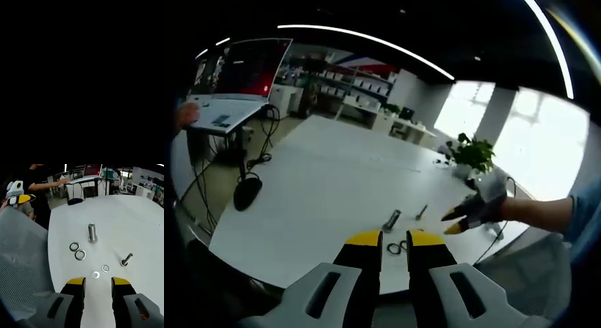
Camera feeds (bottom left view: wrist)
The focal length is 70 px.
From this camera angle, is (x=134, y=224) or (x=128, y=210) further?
(x=128, y=210)

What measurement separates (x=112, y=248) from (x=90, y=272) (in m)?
0.101

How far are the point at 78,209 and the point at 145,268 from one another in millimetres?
441

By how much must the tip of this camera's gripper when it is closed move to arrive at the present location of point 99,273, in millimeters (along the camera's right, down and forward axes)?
(10, 18, 53)

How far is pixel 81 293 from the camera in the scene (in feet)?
0.248

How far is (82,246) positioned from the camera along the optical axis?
0.774ft

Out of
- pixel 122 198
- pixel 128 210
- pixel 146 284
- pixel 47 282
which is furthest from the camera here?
pixel 122 198

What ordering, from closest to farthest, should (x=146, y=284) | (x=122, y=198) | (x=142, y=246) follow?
(x=146, y=284), (x=142, y=246), (x=122, y=198)

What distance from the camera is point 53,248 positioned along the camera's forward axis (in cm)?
25.8

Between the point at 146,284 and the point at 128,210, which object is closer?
the point at 146,284

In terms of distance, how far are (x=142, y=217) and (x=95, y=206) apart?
298 mm

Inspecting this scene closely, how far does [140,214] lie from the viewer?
0.294 metres

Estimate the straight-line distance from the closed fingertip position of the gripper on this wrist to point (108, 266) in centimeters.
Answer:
7.0

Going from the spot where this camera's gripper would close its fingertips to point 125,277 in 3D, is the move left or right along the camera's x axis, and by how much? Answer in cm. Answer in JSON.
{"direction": "right", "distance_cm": 7.7}

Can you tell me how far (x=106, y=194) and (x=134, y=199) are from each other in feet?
5.374

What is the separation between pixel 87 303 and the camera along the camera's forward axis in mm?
137

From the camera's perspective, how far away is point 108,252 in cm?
20.5

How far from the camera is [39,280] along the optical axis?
19.4 centimetres

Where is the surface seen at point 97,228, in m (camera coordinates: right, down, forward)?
(0.060, -0.067, 0.271)

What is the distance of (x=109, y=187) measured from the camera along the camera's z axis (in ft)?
5.438

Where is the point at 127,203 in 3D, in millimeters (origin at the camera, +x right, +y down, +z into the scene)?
(318, -326, 391)

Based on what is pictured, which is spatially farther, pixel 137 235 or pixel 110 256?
pixel 137 235

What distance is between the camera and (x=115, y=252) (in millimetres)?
200

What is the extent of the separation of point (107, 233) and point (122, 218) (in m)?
0.138

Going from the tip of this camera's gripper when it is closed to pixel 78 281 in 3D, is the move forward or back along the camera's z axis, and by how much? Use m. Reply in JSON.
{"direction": "back", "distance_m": 0.029}

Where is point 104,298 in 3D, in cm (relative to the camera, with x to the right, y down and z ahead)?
(4.7, 12.8, 13.8)

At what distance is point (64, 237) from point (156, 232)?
16.98 inches
